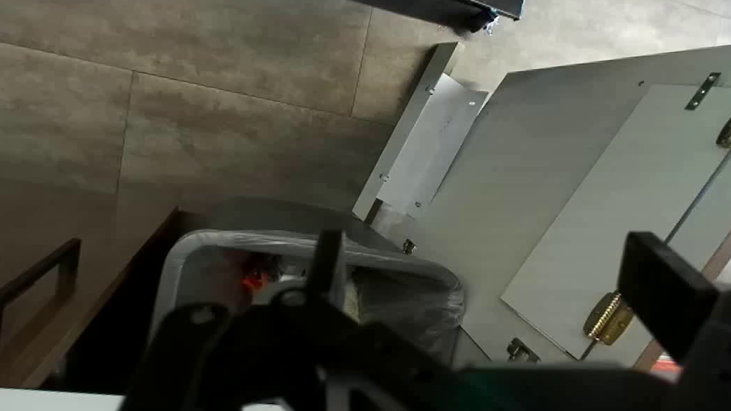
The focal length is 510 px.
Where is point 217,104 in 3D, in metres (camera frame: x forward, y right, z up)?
(1.096, -0.312, 0.214)

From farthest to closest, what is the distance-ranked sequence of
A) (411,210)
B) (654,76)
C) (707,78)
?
1. (411,210)
2. (654,76)
3. (707,78)

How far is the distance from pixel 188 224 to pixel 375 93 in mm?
505

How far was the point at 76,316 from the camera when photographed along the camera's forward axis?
0.480 metres

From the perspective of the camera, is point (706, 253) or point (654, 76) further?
point (654, 76)

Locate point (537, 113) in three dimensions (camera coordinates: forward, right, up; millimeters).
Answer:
(868, 294, 157)

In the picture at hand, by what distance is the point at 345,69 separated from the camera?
3.708 feet

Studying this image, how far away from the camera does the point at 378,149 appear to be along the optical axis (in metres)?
1.183

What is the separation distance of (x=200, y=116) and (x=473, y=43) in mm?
631

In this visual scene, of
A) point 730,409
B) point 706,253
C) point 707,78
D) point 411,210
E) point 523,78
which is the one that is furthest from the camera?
point 411,210

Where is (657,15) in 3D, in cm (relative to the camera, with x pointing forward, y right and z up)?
(126.2, 73.2, 47.8)

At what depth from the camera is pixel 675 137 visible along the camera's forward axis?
1.815 ft

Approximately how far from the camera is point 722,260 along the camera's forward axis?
0.439 m

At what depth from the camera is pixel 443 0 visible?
1126 mm

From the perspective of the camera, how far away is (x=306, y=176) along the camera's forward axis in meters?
1.166

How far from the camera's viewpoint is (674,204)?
502mm

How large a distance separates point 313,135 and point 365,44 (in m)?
0.230

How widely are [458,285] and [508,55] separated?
2.346ft

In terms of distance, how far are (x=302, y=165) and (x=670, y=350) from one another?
1059mm

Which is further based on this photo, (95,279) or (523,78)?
(523,78)

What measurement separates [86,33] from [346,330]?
1126 millimetres

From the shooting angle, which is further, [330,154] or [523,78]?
[330,154]

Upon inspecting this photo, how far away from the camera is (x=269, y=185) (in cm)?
115.6
